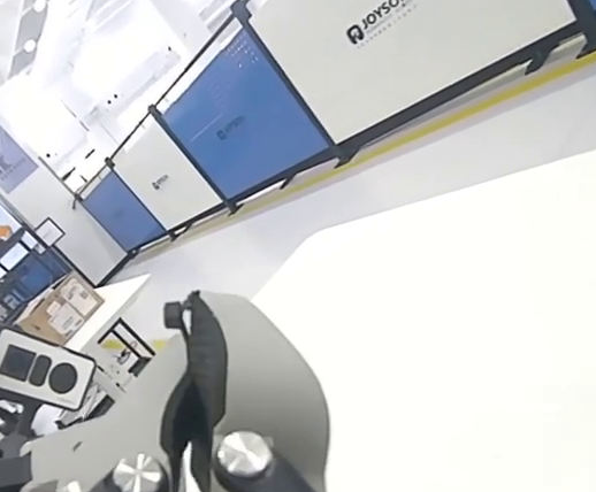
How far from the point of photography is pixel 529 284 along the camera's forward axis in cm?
41.8

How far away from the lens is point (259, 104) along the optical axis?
343.8cm

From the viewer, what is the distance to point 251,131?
362.5cm

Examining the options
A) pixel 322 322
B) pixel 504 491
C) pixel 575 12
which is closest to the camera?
pixel 504 491

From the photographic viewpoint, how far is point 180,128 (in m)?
3.931

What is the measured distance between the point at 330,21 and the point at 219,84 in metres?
0.881

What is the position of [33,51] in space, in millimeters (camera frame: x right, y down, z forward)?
(-2995, -2178, 5905)

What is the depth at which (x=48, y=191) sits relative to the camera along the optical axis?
4.911 meters

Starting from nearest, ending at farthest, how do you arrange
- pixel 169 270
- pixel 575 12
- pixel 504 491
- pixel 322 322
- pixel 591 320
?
pixel 504 491
pixel 591 320
pixel 322 322
pixel 575 12
pixel 169 270

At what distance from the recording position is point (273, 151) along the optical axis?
364.0cm

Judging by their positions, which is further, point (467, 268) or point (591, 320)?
point (467, 268)

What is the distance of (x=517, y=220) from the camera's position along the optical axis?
0.507 m

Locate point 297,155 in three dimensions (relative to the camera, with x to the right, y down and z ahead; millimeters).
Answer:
(-23, -534, 3563)

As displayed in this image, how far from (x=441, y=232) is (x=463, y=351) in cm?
19.5

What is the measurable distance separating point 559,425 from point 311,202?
280.7 centimetres

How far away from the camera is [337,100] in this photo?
3173 millimetres

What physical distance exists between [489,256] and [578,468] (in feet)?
0.761

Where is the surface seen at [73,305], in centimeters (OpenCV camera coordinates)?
(-74.9, 20.2, 163.9)

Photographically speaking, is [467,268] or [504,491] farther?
[467,268]

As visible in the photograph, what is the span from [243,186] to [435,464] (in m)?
3.752

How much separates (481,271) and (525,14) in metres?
2.342

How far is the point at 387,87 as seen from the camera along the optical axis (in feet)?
9.783

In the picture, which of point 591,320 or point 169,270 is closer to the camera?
point 591,320
